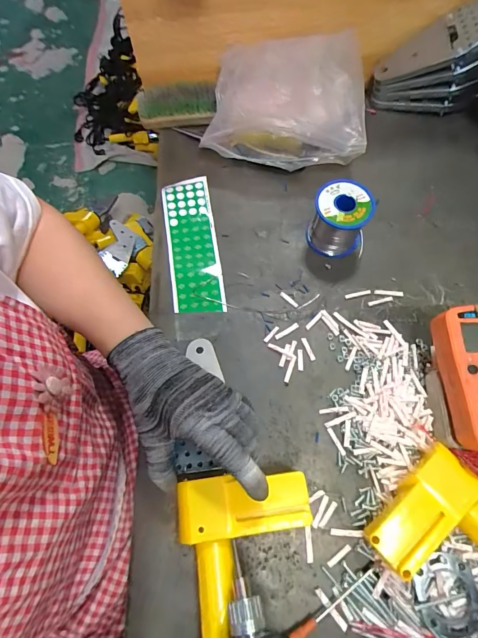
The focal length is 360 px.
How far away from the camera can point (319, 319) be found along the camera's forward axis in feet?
1.357

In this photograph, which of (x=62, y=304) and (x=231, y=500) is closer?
(x=231, y=500)

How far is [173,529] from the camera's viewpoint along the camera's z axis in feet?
1.111

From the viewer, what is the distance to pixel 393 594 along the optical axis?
0.310 m

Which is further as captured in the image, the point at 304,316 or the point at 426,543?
the point at 304,316

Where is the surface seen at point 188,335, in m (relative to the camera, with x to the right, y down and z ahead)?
(-0.058, 0.019, 0.409)

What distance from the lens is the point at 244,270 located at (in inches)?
17.29

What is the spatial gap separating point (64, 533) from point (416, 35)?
0.705m

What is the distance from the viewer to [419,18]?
0.477m

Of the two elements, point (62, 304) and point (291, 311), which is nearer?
point (62, 304)

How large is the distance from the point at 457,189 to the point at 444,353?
0.271 m

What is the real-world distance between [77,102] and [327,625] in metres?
2.030

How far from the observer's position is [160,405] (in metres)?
0.297

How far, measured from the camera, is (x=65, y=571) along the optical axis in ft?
0.937

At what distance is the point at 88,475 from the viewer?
0.306m

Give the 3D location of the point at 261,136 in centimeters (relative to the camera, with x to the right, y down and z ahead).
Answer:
(3.0, -23.9, 46.8)

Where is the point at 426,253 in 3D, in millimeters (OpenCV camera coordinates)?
(239, -84, 454)

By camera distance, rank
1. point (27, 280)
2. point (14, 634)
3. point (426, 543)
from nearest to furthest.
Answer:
point (14, 634) → point (426, 543) → point (27, 280)

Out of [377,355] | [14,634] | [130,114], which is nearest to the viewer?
[14,634]

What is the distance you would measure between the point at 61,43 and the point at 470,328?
2.504 meters

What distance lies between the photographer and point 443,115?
1.713 ft

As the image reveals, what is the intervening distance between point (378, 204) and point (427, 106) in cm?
18.4

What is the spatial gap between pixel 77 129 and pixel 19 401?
71.00 inches
